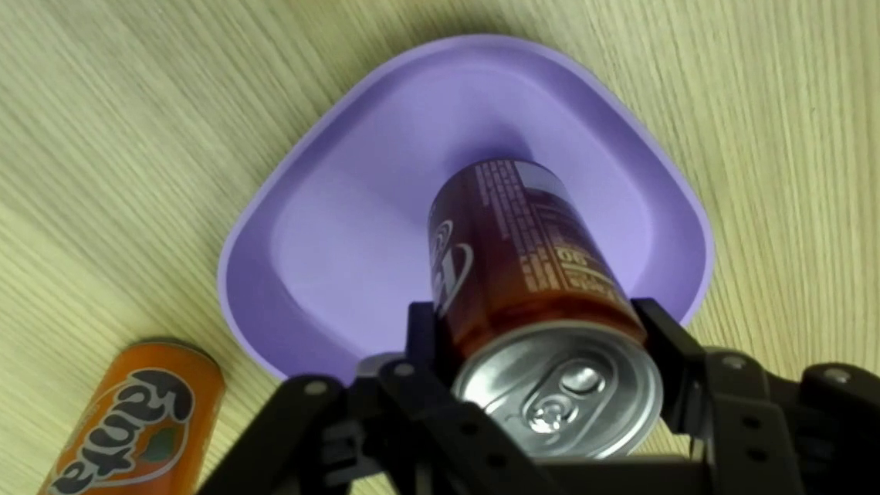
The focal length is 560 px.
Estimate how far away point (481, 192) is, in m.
0.184
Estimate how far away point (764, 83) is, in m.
0.226
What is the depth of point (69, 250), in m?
0.248
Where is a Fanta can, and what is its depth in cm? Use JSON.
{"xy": [117, 489], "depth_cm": 21.1}
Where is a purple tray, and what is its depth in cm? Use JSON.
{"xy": [477, 97], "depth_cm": 21.8}
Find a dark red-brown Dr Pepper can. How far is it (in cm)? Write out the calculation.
Location: (536, 311)
Opposite edges: (452, 339), (618, 286)
Size in the image = √((618 − 452)² + (339 − 286)²) = 174 px
Actual size ≈ 4.5 cm
Distance from the camera = focal length × actual size ÷ size in the image = 560 × 4.5 ÷ 174 = 14.5 cm
